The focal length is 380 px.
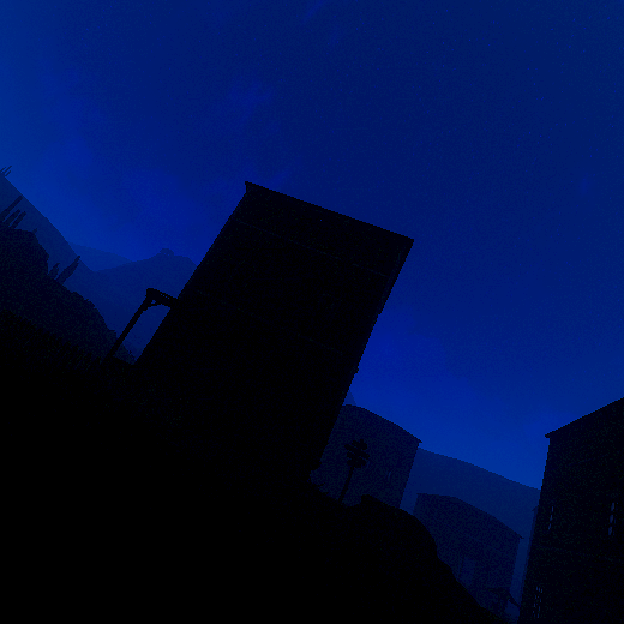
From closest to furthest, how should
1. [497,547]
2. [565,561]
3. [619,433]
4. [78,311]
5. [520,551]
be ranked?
[619,433] < [565,561] < [78,311] < [497,547] < [520,551]

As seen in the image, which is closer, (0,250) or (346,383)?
(346,383)

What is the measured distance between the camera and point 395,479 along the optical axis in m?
40.2

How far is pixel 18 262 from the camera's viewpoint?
28.1 m

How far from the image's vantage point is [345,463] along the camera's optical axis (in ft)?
131

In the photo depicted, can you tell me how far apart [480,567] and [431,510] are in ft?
19.7

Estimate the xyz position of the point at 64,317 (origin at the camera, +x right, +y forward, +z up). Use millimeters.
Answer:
(-18865, 27952, -400)

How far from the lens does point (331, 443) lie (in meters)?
41.5

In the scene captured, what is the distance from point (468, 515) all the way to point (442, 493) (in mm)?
46271

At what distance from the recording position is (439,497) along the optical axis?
4166 cm

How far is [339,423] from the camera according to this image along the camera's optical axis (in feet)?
140

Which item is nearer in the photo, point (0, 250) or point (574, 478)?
point (574, 478)

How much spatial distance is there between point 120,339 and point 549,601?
21688 mm

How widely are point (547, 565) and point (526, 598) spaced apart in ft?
8.92

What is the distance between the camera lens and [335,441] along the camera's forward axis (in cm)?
4040

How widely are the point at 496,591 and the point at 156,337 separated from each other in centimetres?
2921

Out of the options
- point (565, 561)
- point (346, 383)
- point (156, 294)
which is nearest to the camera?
point (156, 294)

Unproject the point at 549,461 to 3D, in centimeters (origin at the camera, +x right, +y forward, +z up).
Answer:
(1360, 2372, -857)

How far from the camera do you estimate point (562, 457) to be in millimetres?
22045

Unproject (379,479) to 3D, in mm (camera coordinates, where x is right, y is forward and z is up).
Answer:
(6628, 39953, -16677)

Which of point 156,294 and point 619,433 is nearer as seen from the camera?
point 156,294

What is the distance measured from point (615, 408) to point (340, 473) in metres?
26.7

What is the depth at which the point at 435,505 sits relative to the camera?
4206cm
